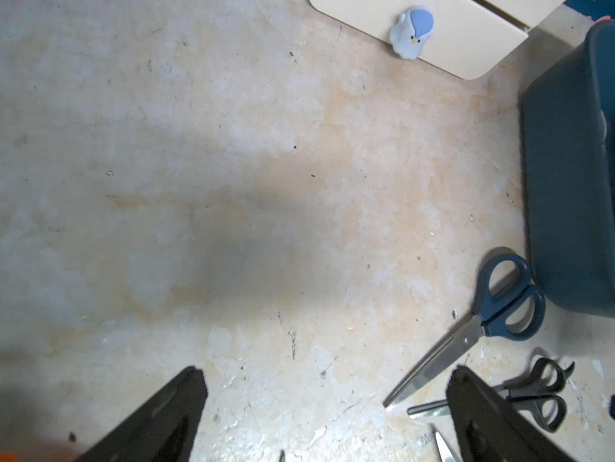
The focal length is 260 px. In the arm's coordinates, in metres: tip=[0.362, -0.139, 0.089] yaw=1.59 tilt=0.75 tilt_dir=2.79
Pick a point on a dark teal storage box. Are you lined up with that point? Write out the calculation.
Dark teal storage box: at (592, 243)
Where the gripper would land if lowered straight down: (294, 344)
Error right in the picture ≈ 0.207 m
Error up in the picture ≈ 0.063 m
Picture right, in the arm's axes = (cos(yaw), sin(yaw)) = (cos(1.59), sin(1.59)) = (-0.019, 1.000)
Picture up, in the arm's axes = (-sin(yaw), cos(yaw)) = (-1.000, -0.019)
Move = error right · picture right + error up · picture up = 0.207 · (-0.019, 1.000) + 0.063 · (-1.000, -0.019) = (-0.067, 0.206) m
Target = tip + move = (0.362, -0.139) + (-0.067, 0.206) = (0.295, 0.067) m
Length of the move = √((-0.067)² + 0.206²) = 0.217 m
Lined up (within 0.02 m)? 0.217 ≥ 0.02, so no
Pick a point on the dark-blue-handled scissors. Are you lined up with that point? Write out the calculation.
Dark-blue-handled scissors: at (492, 310)
Where the gripper would land if lowered straight down: (294, 344)
Error right in the picture ≈ 0.155 m
Error up in the picture ≈ 0.017 m
Picture right, in the arm's axes = (cos(yaw), sin(yaw)) = (cos(1.59), sin(1.59)) = (-0.019, 1.000)
Picture up, in the arm's axes = (-sin(yaw), cos(yaw)) = (-1.000, -0.019)
Move = error right · picture right + error up · picture up = 0.155 · (-0.019, 1.000) + 0.017 · (-1.000, -0.019) = (-0.020, 0.155) m
Target = tip + move = (0.362, -0.139) + (-0.020, 0.155) = (0.342, 0.016) m
Length of the move = √((-0.020)² + 0.155²) = 0.156 m
Lined up (within 0.02 m)? 0.156 ≥ 0.02, so no
